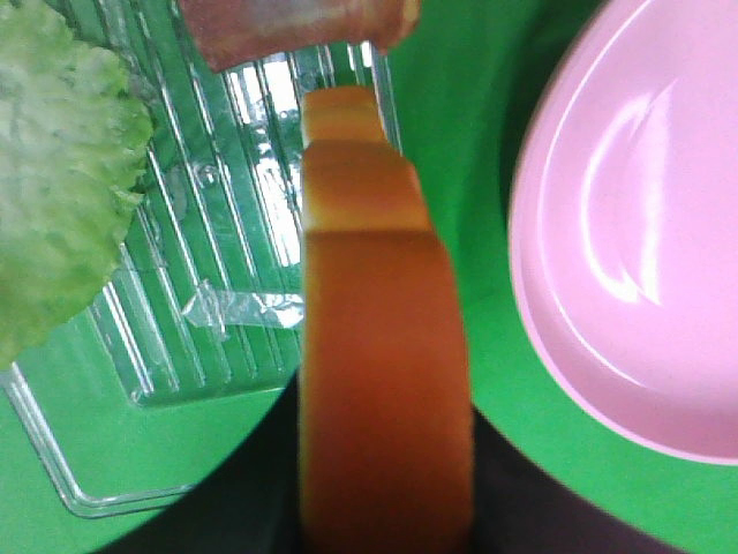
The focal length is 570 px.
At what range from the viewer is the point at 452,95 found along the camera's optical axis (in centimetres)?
19.5

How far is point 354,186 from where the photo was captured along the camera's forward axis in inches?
3.29

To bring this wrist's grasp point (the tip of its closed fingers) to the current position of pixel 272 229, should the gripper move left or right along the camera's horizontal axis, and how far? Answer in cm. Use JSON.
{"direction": "left", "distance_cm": 3.5}

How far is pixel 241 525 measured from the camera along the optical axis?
0.06 m

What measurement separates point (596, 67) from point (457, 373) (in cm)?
14.4

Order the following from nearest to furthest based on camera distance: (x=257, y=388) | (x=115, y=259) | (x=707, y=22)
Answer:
(x=707, y=22) < (x=115, y=259) < (x=257, y=388)

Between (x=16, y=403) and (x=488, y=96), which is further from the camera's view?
(x=16, y=403)

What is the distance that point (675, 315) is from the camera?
0.742ft

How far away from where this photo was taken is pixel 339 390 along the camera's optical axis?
2.45 inches

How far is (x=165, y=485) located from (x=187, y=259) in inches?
4.50

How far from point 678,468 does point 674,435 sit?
0.181 feet

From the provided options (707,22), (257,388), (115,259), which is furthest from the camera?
(257,388)

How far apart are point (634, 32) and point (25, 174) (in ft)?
0.64

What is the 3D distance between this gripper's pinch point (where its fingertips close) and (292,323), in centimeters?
11.1

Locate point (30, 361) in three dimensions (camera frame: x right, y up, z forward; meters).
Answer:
(-0.136, -0.045, 0.233)

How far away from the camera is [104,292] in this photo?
0.22 metres

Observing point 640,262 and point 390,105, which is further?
point 640,262

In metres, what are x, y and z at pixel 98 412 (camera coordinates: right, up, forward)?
(-0.114, -0.068, 0.244)

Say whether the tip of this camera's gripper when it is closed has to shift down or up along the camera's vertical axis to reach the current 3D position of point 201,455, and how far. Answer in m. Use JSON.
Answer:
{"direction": "down", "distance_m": 0.059}

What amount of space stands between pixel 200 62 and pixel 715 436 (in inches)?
9.39

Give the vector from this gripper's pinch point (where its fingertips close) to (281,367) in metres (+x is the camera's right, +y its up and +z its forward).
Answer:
(-0.035, -0.016, 0.115)

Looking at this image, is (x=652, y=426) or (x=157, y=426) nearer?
(x=652, y=426)

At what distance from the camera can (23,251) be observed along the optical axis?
0.18 meters

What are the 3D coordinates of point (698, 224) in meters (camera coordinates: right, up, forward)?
(0.123, 0.010, 0.213)

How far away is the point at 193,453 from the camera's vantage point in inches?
9.99

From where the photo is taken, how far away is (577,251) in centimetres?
20.9

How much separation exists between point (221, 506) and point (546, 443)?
21.9 cm
